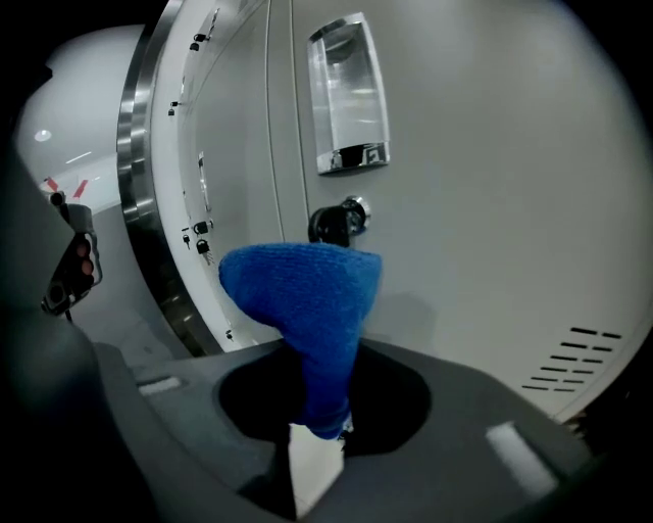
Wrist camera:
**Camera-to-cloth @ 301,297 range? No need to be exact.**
63 mm.

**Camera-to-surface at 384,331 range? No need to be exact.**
101 mm.

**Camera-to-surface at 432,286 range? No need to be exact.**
72 mm.

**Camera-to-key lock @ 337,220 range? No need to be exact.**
85 mm.

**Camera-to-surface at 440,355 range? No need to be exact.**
80 mm.

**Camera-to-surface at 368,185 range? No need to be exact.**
75 mm.

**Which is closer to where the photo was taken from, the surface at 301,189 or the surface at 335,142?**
The surface at 335,142, I think.

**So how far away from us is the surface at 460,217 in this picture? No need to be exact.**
It's roughly 55 mm from the lens.

